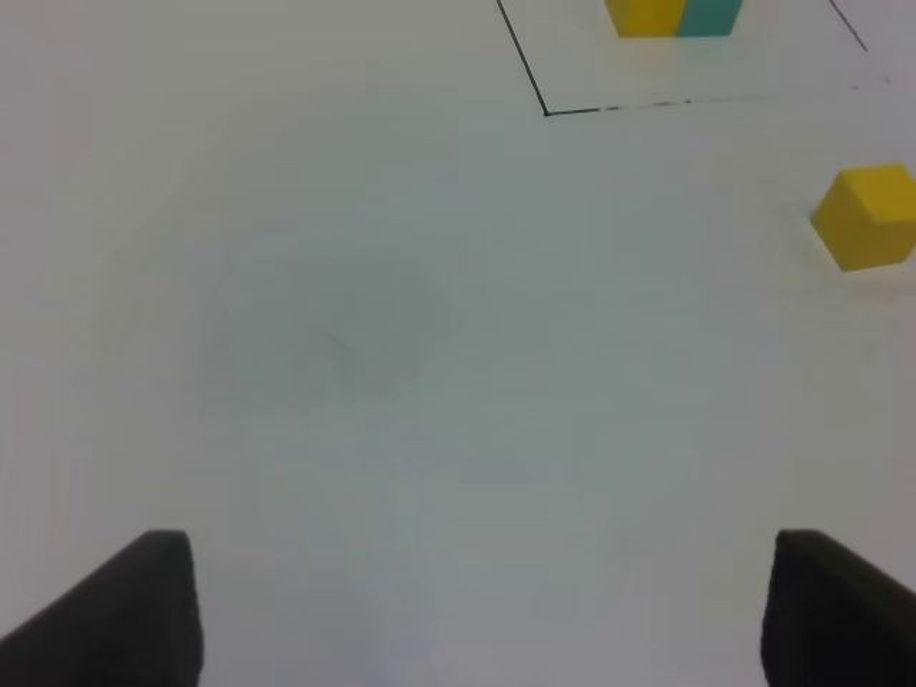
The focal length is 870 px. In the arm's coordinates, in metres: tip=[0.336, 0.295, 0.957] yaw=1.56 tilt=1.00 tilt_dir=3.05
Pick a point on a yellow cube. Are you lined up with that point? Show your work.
Yellow cube: pixel (870, 216)
Spot straight below the gripper: below the image
Error right in the image ≈ 0.223 m
Error up in the image ≈ 0.253 m
Image right, in the arm's axes = (cos(yaw), sin(yaw)) = (cos(1.56), sin(1.56)) = (0.011, 1.000)
Image up, in the arm's axes = (-sin(yaw), cos(yaw)) = (-1.000, 0.011)
Move = error right × image right + error up × image up = 0.223 × (0.011, 1.000) + 0.253 × (-1.000, 0.011) = (-0.251, 0.226) m
Target = tip + move = (0.336, 0.295) + (-0.251, 0.226) = (0.085, 0.521) m
Distance to move = √((-0.251)² + 0.226²) = 0.338 m
Lined up (within 0.02 m)? 0.338 ≥ 0.02, so no
